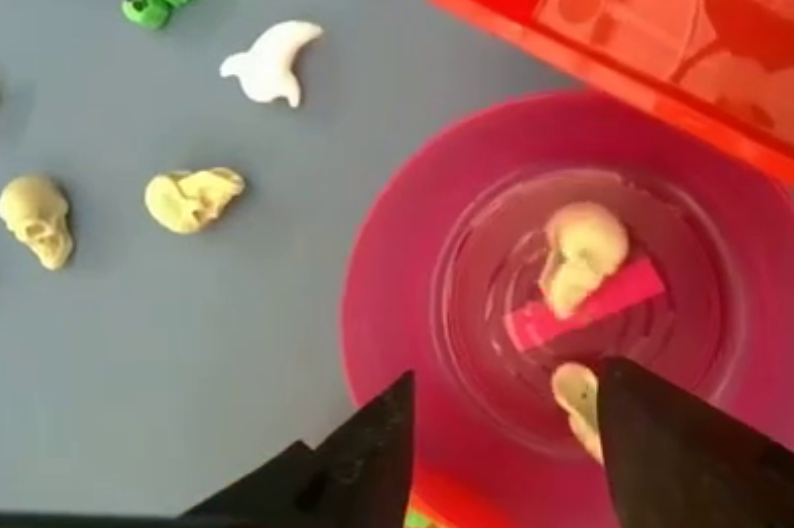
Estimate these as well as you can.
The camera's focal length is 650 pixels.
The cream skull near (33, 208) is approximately 2.2 cm in width.
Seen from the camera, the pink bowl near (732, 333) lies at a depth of 18.5 cm.
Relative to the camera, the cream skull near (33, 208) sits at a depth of 23.8 cm.
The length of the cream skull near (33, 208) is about 3.2 cm.
